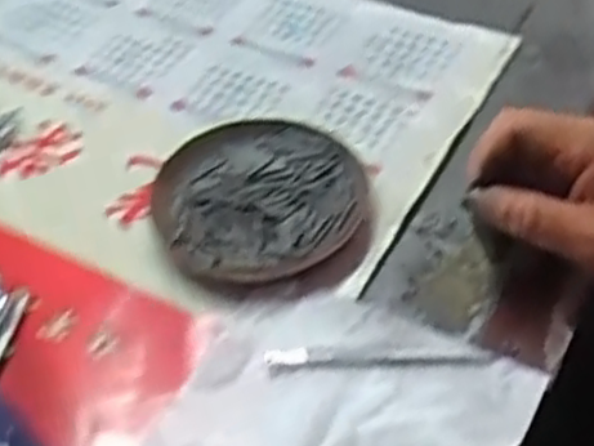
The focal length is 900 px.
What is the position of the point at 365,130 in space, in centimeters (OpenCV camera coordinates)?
(4.0, -5.4, 53.4)

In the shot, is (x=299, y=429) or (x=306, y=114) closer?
(x=299, y=429)

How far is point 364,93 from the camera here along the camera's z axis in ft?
1.824

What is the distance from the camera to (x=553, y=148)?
411 millimetres

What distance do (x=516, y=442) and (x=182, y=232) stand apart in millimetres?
197

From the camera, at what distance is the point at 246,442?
0.399 meters

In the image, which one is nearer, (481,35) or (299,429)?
(299,429)

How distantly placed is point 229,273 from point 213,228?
30 millimetres

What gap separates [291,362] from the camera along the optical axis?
41.9 centimetres

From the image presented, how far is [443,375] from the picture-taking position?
41.2 cm

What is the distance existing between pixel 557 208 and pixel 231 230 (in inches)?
6.54

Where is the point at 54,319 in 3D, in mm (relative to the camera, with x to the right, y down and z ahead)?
(-124, 49, 458)

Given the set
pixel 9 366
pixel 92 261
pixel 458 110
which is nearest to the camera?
pixel 9 366

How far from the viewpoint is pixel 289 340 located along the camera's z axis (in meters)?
0.433

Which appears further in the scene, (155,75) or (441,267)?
(155,75)

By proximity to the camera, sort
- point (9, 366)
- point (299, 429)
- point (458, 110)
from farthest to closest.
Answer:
point (458, 110) → point (9, 366) → point (299, 429)

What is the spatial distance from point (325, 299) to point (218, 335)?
0.056 m

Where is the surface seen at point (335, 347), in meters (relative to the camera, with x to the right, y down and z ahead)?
(0.018, 0.058, 0.424)

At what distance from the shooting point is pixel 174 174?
508mm

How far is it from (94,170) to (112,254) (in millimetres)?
67

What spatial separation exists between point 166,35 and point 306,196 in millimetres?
188

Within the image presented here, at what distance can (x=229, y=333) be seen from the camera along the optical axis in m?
0.448

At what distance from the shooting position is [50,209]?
0.516 m
